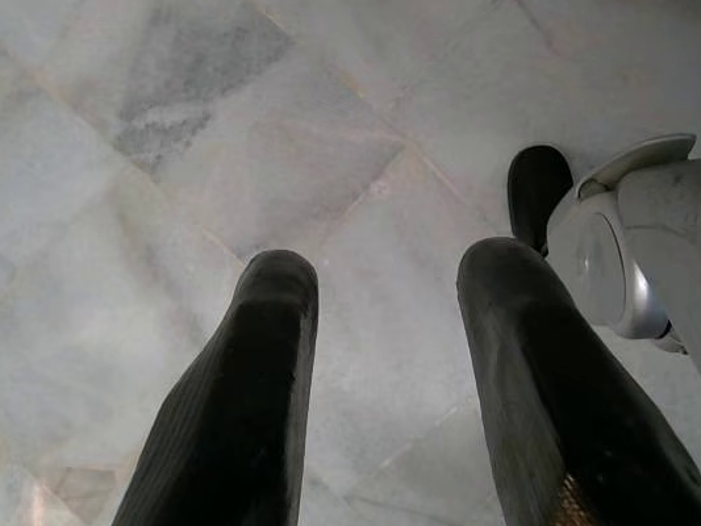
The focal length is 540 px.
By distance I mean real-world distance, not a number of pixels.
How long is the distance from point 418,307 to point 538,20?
348 millimetres

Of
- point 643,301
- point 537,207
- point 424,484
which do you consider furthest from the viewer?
point 424,484

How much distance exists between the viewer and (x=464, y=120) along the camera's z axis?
1.976ft

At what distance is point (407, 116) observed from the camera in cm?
61.2

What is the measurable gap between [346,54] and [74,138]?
367 mm

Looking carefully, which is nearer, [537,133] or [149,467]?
[149,467]

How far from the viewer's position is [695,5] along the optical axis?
0.546 metres

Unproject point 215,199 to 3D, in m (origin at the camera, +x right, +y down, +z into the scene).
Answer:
(-0.168, -0.079, 0.666)

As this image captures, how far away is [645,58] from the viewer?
561 millimetres

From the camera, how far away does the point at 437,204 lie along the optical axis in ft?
2.044

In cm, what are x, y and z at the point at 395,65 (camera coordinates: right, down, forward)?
(5.1, -22.5, 60.4)

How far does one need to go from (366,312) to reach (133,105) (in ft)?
1.270

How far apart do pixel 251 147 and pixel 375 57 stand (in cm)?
18.1

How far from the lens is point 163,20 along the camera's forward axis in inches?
25.20

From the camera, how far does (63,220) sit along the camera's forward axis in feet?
2.315

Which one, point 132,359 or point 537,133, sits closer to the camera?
point 537,133

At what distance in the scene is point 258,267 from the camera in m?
0.094

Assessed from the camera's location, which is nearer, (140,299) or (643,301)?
(643,301)

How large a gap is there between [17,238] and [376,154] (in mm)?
497

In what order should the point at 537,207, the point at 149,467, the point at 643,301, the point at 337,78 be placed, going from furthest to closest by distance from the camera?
the point at 337,78 > the point at 537,207 > the point at 643,301 > the point at 149,467

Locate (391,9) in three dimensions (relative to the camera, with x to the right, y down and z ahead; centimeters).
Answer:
(4.6, -28.6, 59.5)

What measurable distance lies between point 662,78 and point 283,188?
43.7cm

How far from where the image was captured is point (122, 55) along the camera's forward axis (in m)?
0.656
